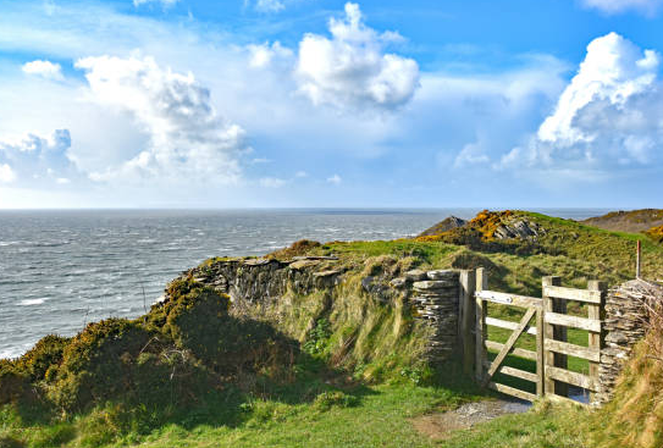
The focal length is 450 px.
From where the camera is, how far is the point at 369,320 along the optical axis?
13.6 meters

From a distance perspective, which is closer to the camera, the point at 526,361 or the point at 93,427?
the point at 93,427

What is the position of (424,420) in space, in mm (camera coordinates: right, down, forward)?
(2024, 4295, 9773)

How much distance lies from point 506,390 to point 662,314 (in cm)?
454

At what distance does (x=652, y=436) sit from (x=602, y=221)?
55314 mm

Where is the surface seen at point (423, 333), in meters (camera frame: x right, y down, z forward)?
(2.53, 3.04, 12.39)

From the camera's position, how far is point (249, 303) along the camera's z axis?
18173 millimetres

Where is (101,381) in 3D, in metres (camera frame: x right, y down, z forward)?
(-5.65, 3.89, 10.96)

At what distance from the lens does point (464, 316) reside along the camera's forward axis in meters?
12.1

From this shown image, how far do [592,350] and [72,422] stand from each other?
459 inches

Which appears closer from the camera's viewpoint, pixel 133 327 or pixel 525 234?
pixel 133 327

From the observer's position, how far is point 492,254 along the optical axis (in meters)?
32.7

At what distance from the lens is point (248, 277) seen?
20079mm

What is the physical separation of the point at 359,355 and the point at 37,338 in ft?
84.4

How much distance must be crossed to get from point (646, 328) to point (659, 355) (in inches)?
32.2

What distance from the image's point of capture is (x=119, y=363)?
11.3 metres

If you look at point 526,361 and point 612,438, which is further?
point 526,361

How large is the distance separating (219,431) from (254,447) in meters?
1.35

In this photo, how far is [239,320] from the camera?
44.1 feet

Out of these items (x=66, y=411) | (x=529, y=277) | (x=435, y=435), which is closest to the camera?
(x=435, y=435)

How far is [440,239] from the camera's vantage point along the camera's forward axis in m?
35.8

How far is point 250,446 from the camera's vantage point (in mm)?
8746

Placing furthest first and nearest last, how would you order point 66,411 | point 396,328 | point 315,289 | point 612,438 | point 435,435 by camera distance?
point 315,289 → point 396,328 → point 66,411 → point 435,435 → point 612,438
